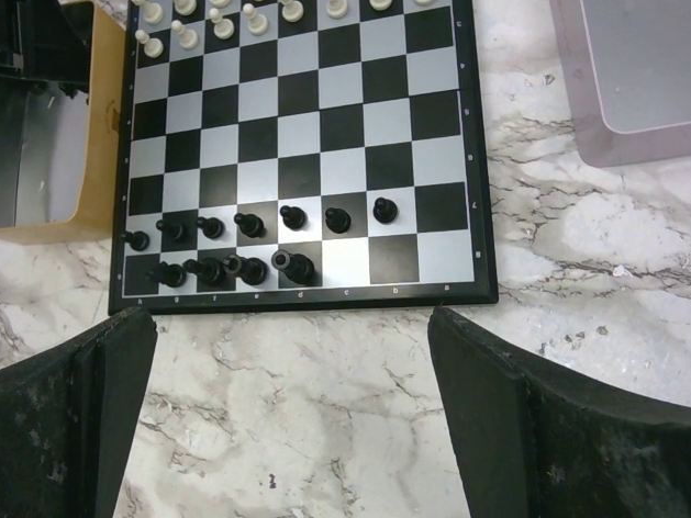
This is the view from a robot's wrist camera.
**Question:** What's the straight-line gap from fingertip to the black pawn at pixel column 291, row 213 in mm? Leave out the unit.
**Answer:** 179

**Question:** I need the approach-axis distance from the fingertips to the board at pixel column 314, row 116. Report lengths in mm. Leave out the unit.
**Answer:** 215

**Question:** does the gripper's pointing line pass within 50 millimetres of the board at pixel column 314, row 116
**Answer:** no

